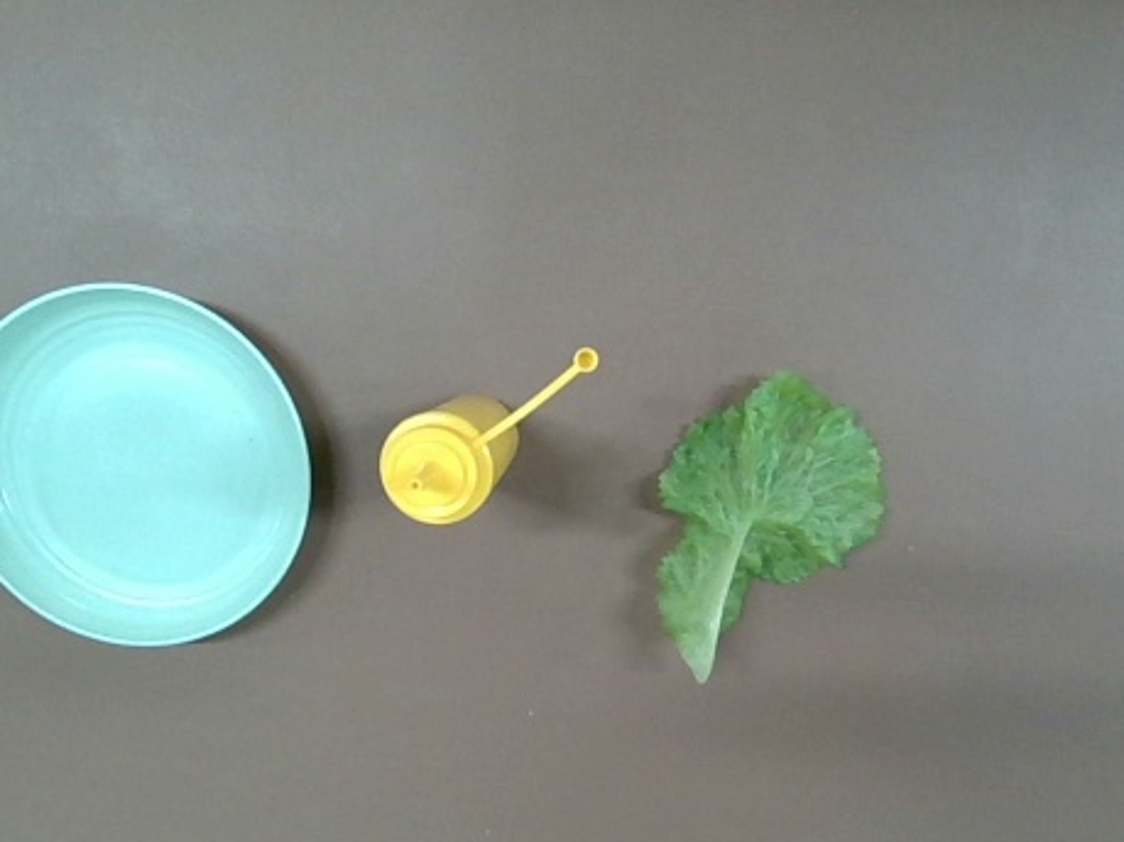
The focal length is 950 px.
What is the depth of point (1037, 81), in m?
0.497
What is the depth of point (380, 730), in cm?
57.2
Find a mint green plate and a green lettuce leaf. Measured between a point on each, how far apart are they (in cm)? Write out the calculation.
Mint green plate: pixel (123, 444), depth ≈ 53.0 cm
Green lettuce leaf: pixel (772, 480), depth ≈ 52.1 cm
Offset across the image ≈ 36.3 cm
Depth offset = 53.0 − 52.1 = 0.9 cm
Straight-line distance = √(offset across the image² + depth offset²) = √(36.3² + 0.9²) = 36.3 cm
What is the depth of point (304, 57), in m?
0.493
